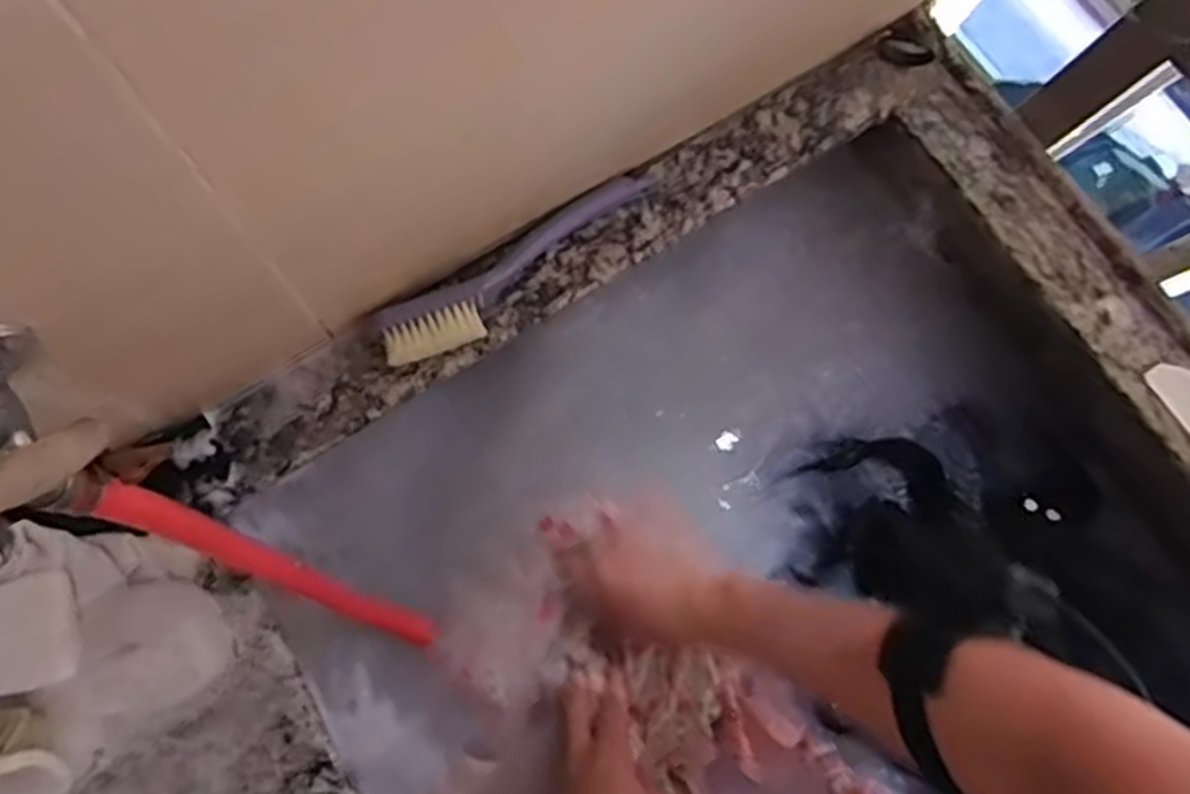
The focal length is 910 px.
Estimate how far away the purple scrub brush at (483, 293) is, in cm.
61.0
